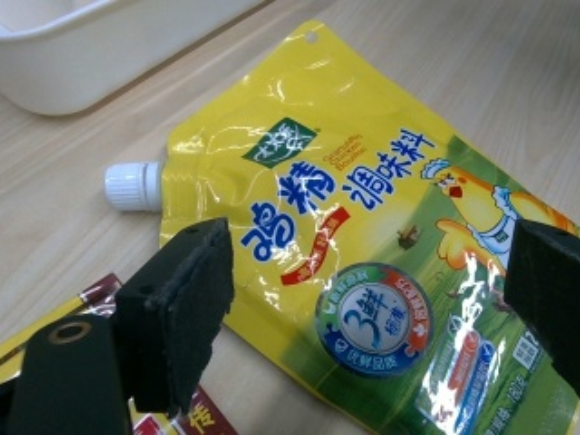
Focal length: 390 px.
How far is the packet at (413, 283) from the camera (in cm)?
16.3
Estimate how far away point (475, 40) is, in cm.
27.9
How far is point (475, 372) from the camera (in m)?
0.14
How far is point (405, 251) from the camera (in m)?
0.16
